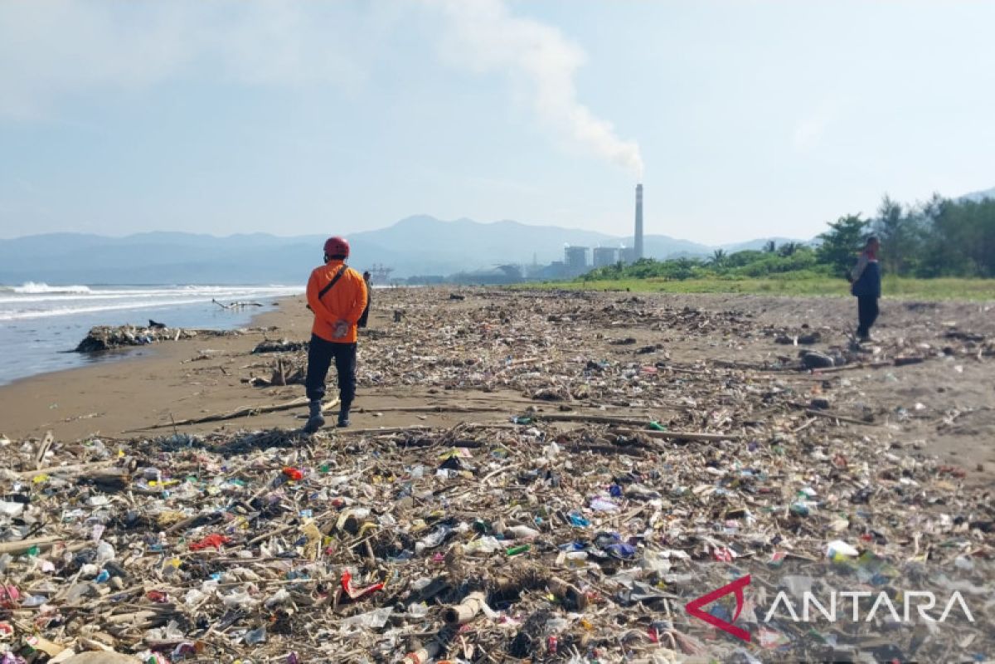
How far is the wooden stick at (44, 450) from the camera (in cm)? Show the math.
Opposite edges: (50, 431), (35, 468)
Physical size ≈ 39.7 cm
Size in pixels = √((50 - 35)² + (468 - 431)²) = 40 px
Focal length ≈ 600 px
Depth = focal length × physical size / size in pixels = 600 × 39.7 / 40 = 595.5 cm
